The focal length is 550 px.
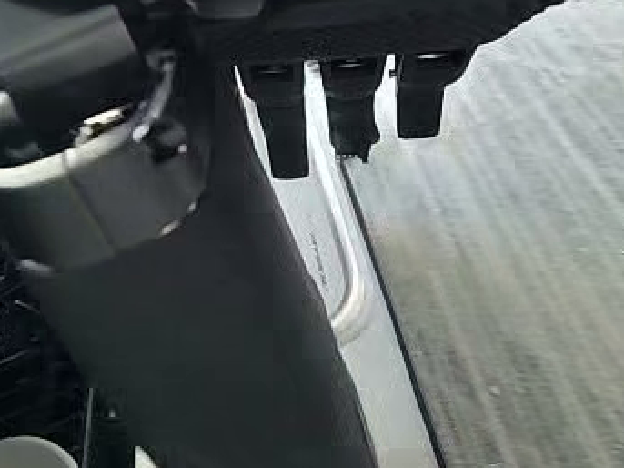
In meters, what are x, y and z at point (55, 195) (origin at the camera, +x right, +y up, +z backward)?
(-0.029, 0.004, -0.060)

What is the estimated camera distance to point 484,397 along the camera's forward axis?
683 millimetres

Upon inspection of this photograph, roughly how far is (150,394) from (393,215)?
32.33 inches

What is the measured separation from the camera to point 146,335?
0.243ft

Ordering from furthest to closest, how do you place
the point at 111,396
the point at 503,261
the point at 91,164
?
1. the point at 503,261
2. the point at 111,396
3. the point at 91,164

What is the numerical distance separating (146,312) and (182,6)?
0.039 metres

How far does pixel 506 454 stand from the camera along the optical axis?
644 mm

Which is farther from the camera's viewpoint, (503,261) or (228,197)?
(503,261)

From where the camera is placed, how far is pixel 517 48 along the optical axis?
0.936 metres

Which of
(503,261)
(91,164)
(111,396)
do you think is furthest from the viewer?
(503,261)

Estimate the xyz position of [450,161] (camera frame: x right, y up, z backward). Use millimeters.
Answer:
(218, 117, -885)

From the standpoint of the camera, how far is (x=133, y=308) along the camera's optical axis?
0.235 ft

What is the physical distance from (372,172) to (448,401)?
412 mm

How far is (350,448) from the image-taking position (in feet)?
0.325

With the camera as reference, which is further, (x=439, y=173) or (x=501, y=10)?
(x=439, y=173)

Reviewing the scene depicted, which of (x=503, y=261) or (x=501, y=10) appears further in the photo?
(x=503, y=261)

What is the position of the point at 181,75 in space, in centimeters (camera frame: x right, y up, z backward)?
(-1.6, 1.9, -6.4)

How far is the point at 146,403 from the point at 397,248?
784mm

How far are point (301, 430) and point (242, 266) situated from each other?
0.105 ft

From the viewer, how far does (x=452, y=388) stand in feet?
2.314

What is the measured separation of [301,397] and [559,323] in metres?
0.670

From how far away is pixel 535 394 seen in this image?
66.0 cm

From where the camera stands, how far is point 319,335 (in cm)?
9.3
